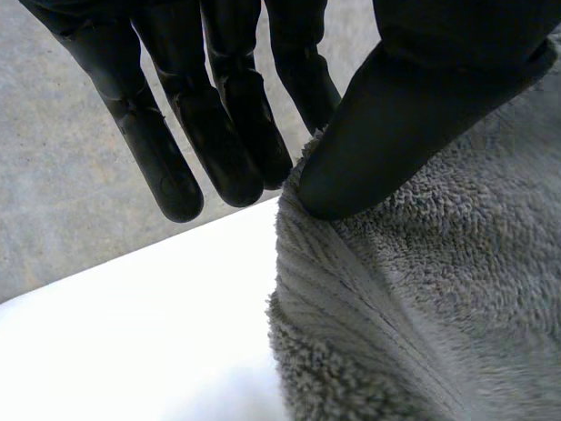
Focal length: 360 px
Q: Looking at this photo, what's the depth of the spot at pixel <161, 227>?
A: The estimated depth of the spot at pixel <161, 227> from the camera is 0.664 m.
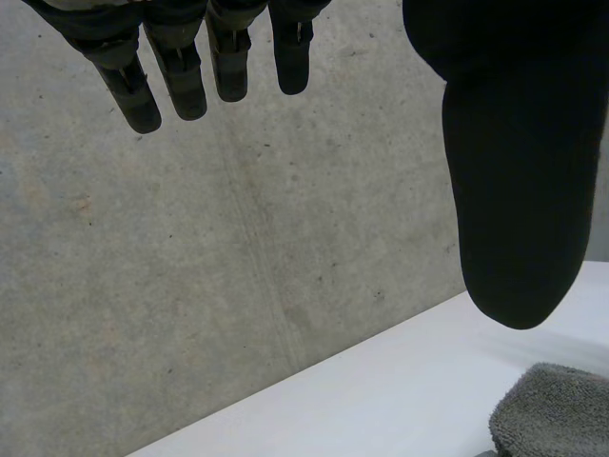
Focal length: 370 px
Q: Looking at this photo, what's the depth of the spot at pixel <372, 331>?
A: The estimated depth of the spot at pixel <372, 331> from the camera is 0.774 m.
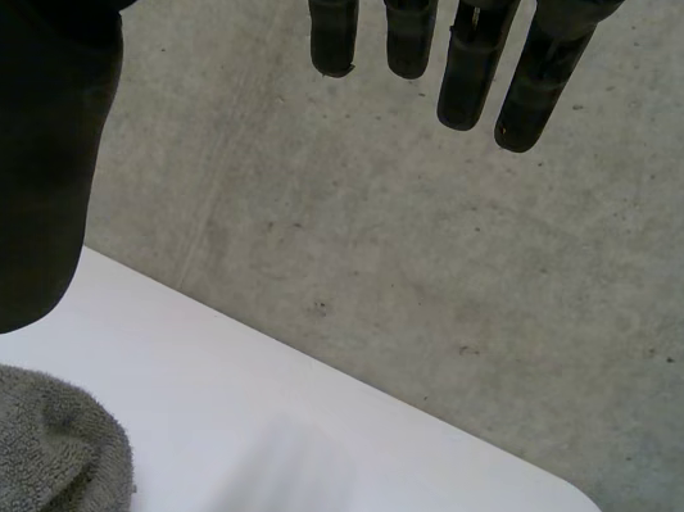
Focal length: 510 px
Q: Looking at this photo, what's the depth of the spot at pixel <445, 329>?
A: The estimated depth of the spot at pixel <445, 329> from the camera is 0.704 m.
